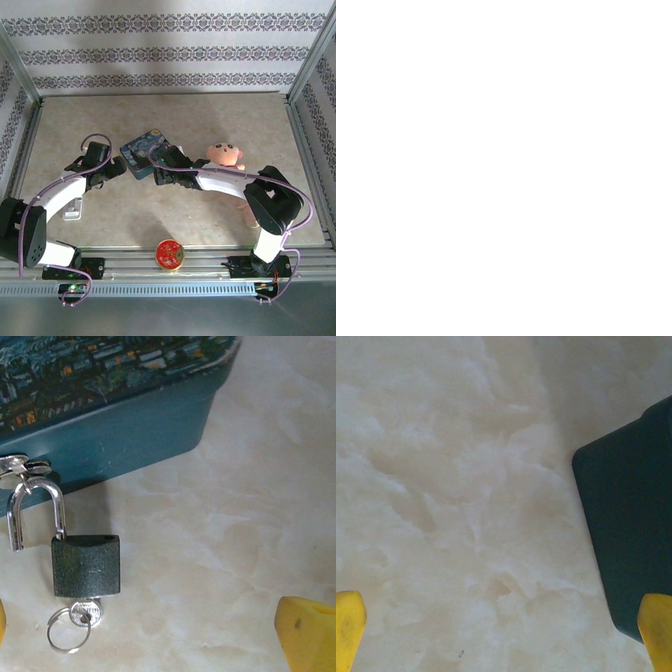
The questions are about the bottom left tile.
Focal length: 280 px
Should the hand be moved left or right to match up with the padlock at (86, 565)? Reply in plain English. Horizontally, the padlock at (86, 565) is offset from the gripper to the left.
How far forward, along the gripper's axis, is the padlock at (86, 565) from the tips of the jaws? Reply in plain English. Along where the gripper points, the separation between its tips and the padlock at (86, 565) is 3.3 centimeters.
